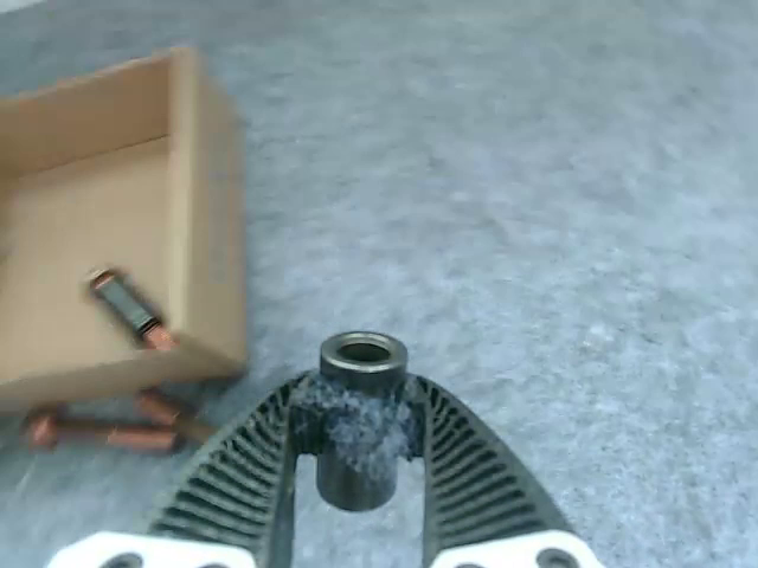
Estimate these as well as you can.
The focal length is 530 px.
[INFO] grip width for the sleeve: 19mm
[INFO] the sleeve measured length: 37mm
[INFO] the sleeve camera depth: 105mm
